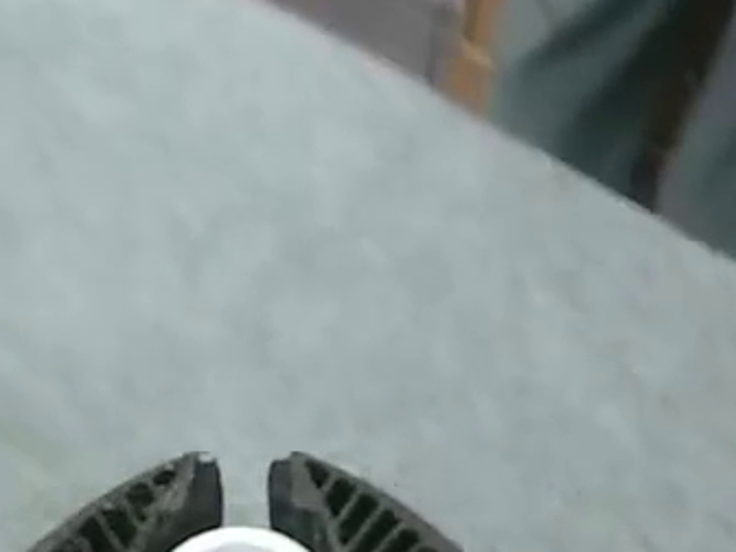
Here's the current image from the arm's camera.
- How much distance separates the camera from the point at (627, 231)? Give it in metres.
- 0.504 metres
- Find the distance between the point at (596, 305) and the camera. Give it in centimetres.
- 47.4 centimetres
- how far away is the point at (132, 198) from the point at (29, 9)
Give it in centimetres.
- 16.3 centimetres
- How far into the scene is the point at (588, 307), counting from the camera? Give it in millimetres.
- 473 millimetres
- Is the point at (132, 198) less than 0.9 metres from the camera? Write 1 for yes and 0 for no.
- 1
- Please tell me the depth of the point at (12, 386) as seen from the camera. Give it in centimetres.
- 42.1 centimetres
